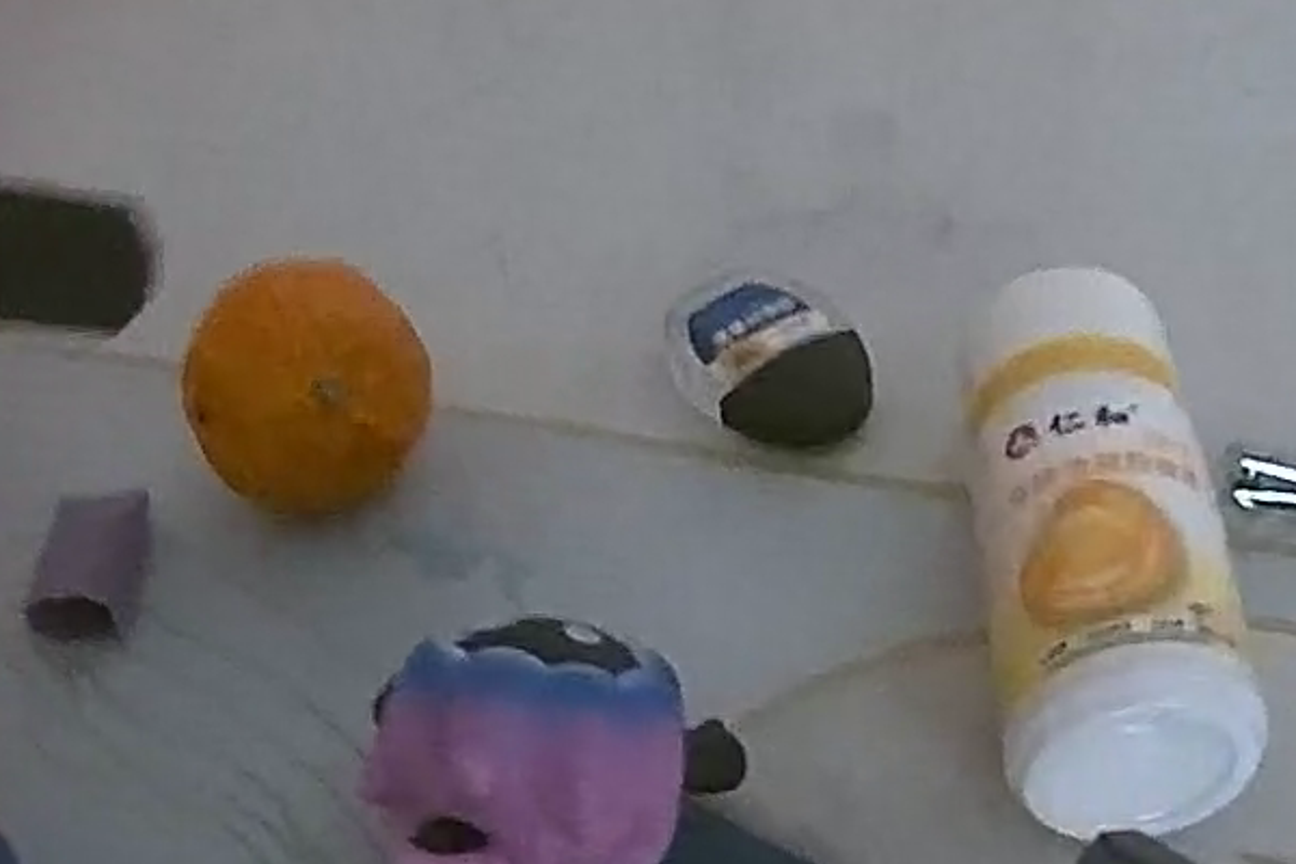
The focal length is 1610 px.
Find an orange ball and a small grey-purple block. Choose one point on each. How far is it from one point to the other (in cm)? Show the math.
Orange ball: pixel (303, 383), depth ≈ 32.2 cm
Small grey-purple block: pixel (100, 538), depth ≈ 34.3 cm
Offset in the image plane ≈ 5.9 cm
Depth offset = 34.3 - 32.2 = 2.1 cm
Distance = √(offset in the image plane² + depth offset²) = √(5.9² + 2.1²) = 6.3 cm
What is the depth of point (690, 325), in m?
0.358
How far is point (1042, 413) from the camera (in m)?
0.280
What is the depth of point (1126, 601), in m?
0.245
